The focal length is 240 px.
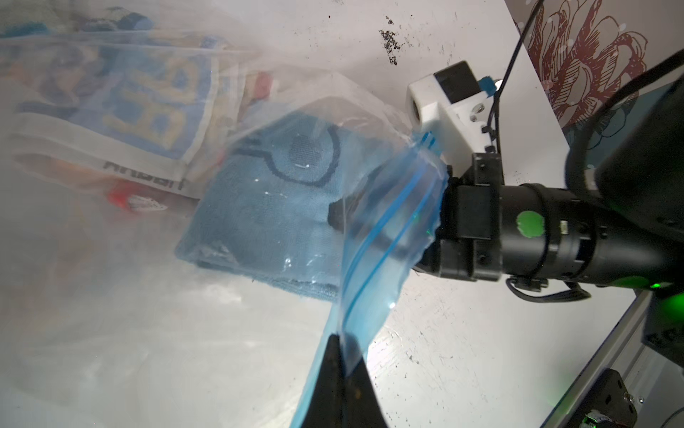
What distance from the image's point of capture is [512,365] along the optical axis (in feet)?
0.96

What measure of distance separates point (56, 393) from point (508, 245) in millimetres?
306

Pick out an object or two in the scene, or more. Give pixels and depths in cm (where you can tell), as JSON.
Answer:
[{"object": "vacuum bag", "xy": [110, 315], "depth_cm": 17.7}, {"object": "folded towel", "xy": [273, 207]}, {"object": "blue zip strip", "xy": [393, 209]}, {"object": "table", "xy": [462, 334], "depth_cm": 27.8}]

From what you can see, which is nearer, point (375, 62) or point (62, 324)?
point (62, 324)

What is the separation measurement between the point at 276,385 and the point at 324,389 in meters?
0.17

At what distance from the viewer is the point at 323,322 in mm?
228

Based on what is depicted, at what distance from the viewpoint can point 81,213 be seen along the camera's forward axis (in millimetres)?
181

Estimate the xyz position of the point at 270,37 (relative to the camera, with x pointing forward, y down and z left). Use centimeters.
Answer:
(25.9, -17.4, 7.6)

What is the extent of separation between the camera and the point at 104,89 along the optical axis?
199mm

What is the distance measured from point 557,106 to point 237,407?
2.189 ft

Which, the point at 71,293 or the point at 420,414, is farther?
the point at 420,414

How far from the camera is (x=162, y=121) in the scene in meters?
0.21

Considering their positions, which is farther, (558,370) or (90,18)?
(558,370)

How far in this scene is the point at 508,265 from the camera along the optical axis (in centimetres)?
14.8

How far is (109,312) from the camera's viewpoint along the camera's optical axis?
6.95 inches

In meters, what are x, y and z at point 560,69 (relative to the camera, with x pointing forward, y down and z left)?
(0.444, -0.243, -0.409)

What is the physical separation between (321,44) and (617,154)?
0.905ft

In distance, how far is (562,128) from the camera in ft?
1.54
